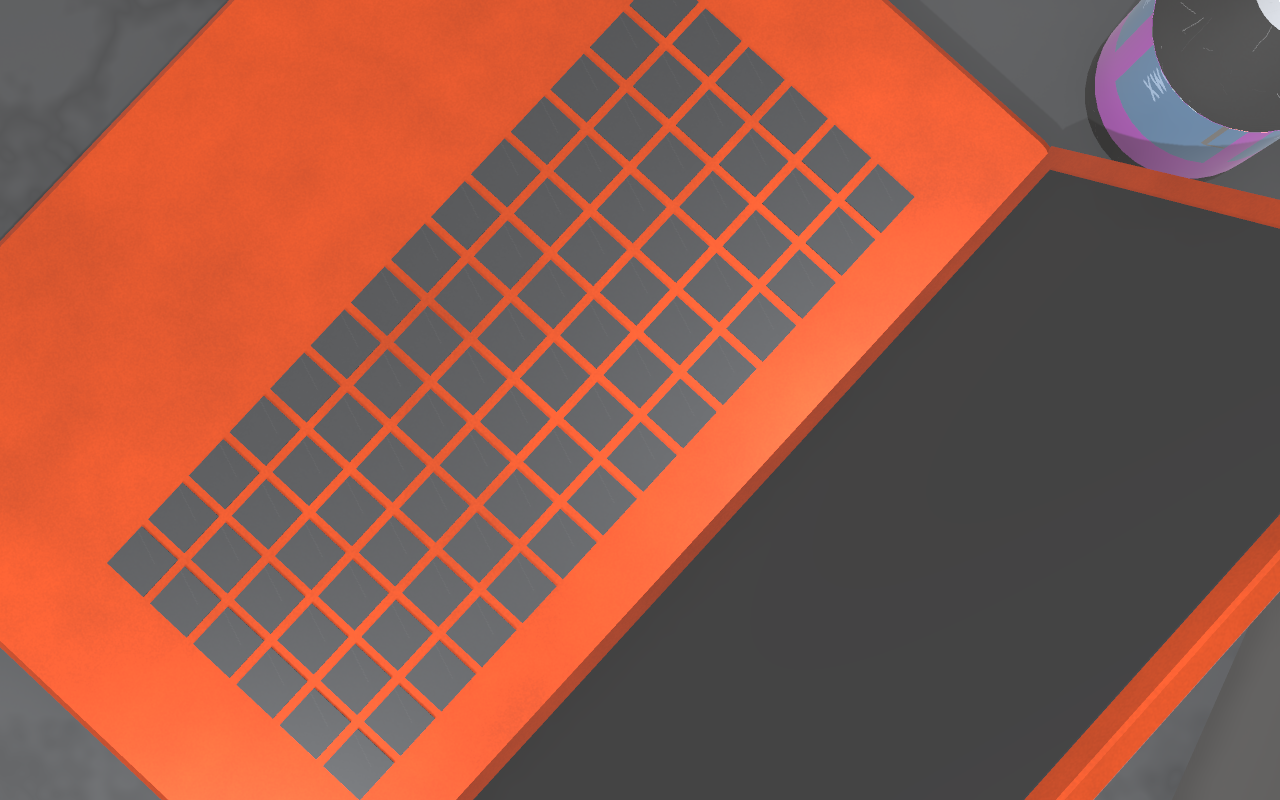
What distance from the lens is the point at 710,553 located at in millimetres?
628

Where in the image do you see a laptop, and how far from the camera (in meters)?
[624,416], 0.644 meters

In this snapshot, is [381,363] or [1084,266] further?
[381,363]

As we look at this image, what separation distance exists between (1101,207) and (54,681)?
360 mm

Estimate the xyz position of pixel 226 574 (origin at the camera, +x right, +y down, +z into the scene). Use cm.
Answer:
(-13.2, 5.6, 64.1)

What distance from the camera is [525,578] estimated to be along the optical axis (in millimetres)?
641

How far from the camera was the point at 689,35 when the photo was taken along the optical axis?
65.3cm

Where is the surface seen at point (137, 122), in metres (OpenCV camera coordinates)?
(-0.164, -0.090, 0.652)

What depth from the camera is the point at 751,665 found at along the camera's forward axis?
56.9 centimetres

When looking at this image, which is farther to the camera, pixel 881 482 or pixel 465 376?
pixel 465 376

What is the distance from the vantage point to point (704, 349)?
0.647 meters

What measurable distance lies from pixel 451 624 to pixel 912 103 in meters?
0.225

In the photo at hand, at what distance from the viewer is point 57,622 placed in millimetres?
641

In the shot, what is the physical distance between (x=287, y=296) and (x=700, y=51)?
0.156 metres

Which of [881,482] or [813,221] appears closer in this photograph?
[881,482]

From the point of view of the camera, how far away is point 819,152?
65.1 cm

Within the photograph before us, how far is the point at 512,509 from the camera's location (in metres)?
0.642

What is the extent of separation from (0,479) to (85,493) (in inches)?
1.09
